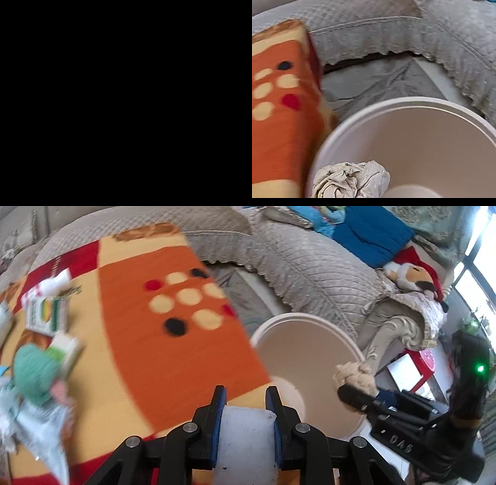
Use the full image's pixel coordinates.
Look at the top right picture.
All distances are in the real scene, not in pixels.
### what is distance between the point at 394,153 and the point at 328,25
Approximately 82.8 cm

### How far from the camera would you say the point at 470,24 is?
Approximately 68.5 cm

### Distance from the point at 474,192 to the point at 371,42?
Approximately 92.8 cm

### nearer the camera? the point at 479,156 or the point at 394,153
The point at 479,156

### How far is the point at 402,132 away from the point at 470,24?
Approximately 57.8 cm

